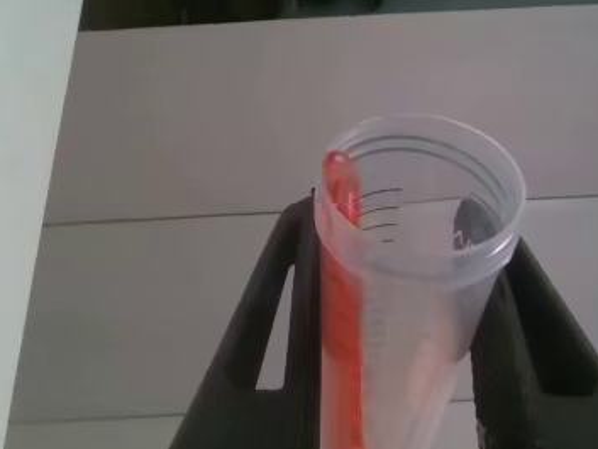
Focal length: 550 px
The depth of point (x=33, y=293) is 1132 millimeters.
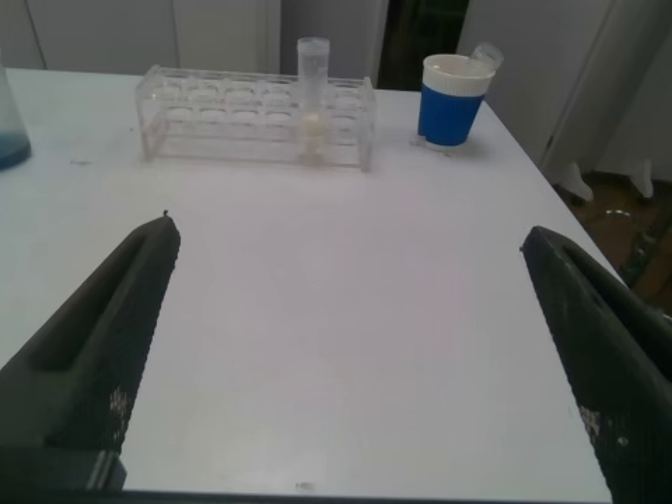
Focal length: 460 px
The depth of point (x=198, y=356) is 290 millimeters.
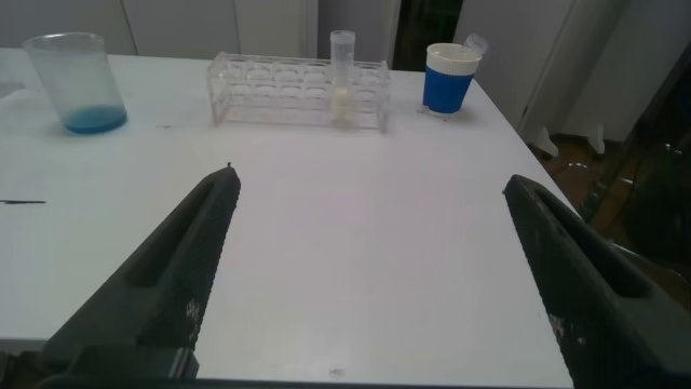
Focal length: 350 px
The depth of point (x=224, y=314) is 267 millimeters.
